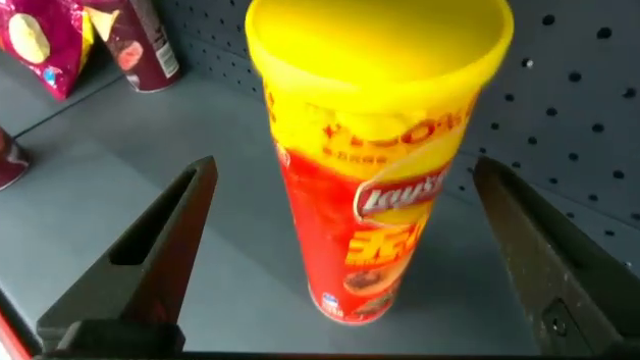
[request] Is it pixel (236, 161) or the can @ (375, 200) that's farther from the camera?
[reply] pixel (236, 161)
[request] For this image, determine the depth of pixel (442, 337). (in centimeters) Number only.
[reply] 23.6
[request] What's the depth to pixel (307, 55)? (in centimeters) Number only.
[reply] 7.5
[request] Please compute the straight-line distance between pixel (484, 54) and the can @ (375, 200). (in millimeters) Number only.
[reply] 53
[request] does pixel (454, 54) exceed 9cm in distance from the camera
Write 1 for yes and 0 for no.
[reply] 0
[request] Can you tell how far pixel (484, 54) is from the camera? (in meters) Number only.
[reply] 0.065
